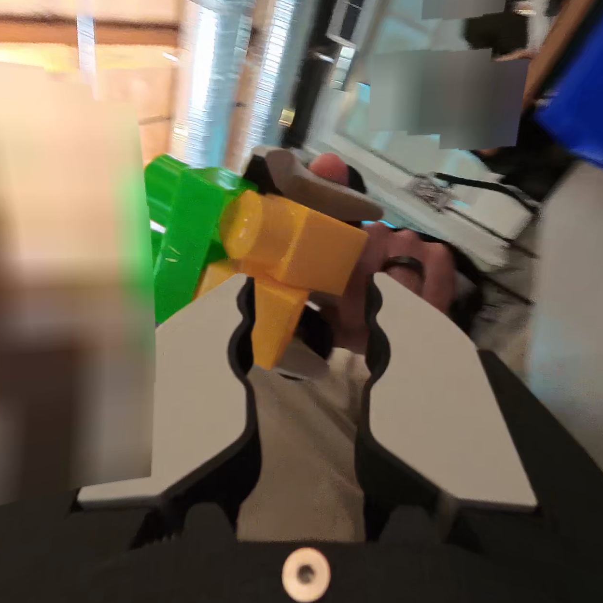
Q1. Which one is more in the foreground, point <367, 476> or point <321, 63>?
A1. Point <367, 476>.

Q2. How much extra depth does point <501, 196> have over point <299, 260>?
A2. 4.55 m.

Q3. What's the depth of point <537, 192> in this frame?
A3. 1.86 m.

